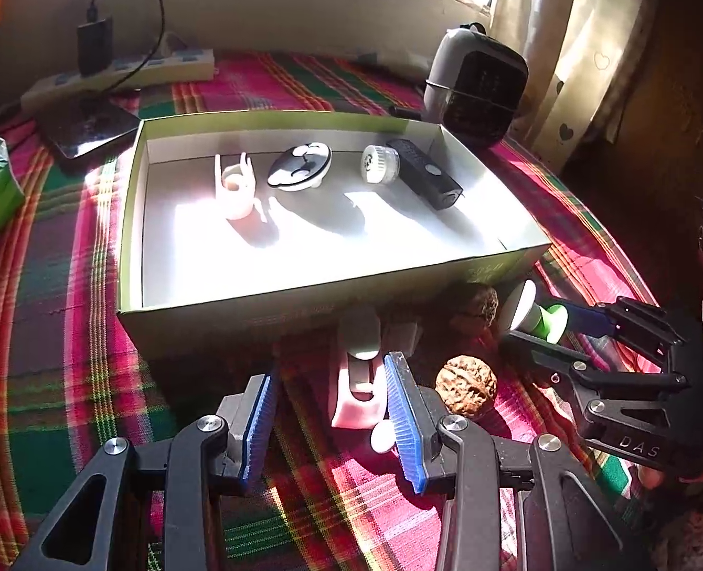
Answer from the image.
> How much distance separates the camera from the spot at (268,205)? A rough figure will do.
18 centimeters.
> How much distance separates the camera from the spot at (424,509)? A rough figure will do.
11 centimeters.
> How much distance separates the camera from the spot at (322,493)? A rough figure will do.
10 centimeters.
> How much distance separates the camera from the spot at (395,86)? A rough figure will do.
44 centimeters.
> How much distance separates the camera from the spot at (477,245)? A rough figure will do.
22 centimeters.
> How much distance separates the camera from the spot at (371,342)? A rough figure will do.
12 centimeters.
